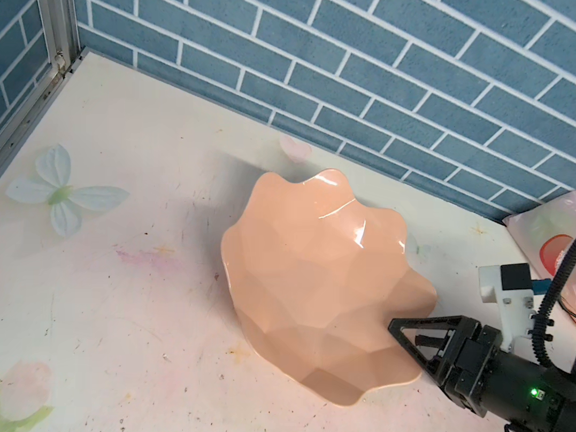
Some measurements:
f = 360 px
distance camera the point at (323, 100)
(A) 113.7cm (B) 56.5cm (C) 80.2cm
(B)
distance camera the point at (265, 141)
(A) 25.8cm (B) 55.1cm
(B)
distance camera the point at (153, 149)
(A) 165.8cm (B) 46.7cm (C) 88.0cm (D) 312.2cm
(B)
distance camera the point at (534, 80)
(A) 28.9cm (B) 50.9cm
(B)
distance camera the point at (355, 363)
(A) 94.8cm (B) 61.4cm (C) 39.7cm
(C)
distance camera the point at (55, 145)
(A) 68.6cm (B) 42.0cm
(B)
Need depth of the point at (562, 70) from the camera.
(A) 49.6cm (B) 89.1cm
(A)
